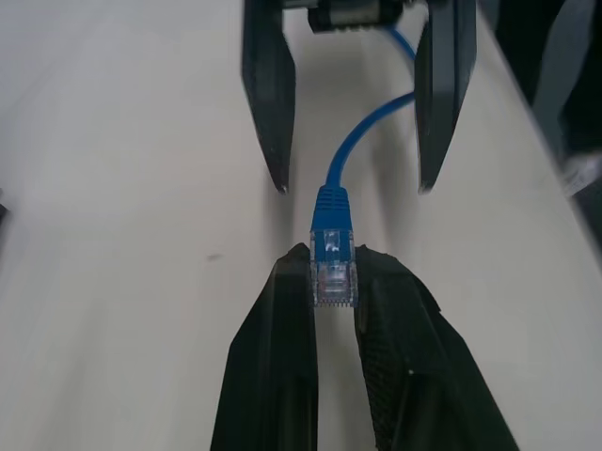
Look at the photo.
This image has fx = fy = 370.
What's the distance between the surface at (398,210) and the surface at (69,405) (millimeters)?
159 mm.
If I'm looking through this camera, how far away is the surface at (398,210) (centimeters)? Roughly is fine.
17 cm.
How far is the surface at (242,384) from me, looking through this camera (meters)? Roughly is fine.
0.06 m.
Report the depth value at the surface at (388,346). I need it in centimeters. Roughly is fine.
6 cm.
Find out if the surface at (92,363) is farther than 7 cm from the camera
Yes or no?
Yes.
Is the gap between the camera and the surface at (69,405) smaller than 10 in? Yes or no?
Yes.
